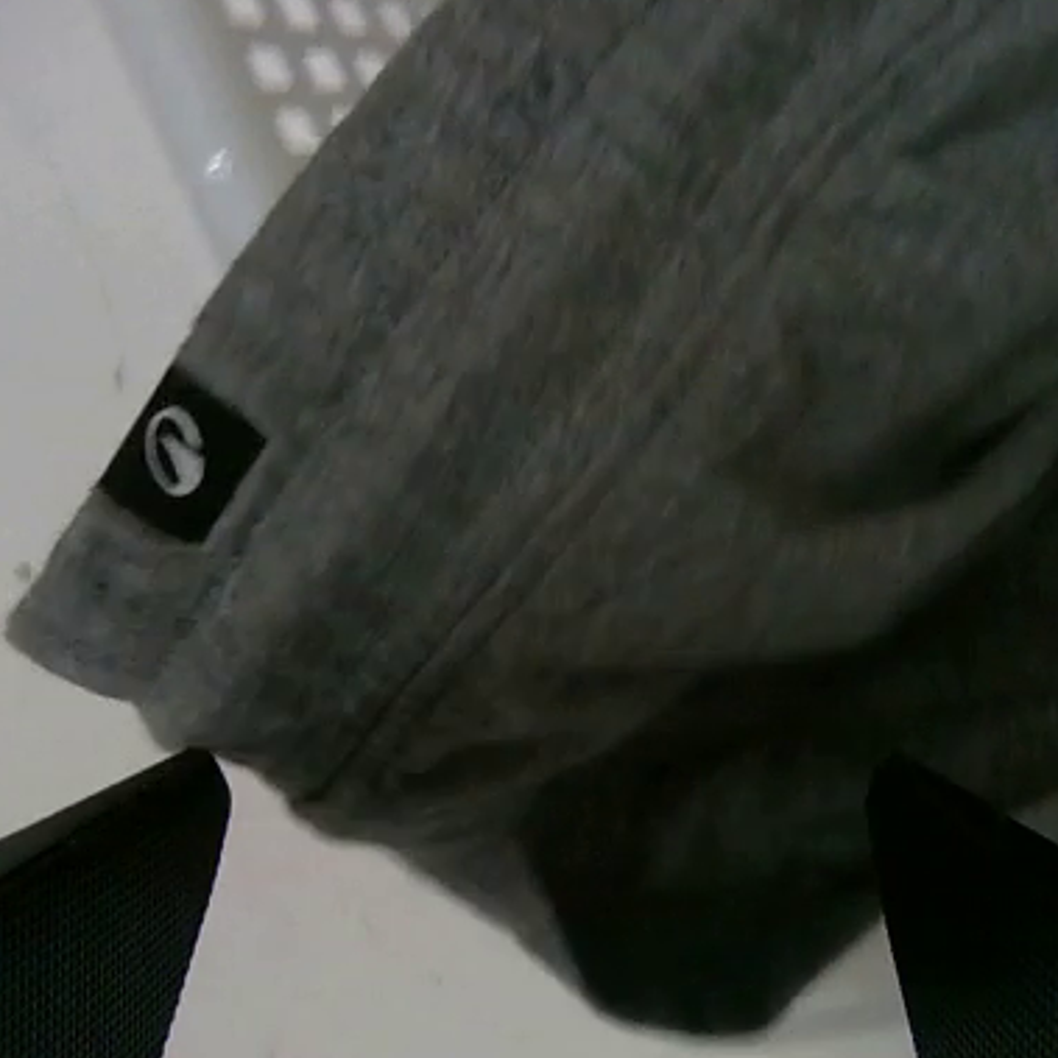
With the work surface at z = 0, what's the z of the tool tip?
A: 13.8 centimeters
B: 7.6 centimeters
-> A: 13.8 centimeters
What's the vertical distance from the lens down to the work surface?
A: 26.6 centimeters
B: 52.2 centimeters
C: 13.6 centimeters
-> A: 26.6 centimeters
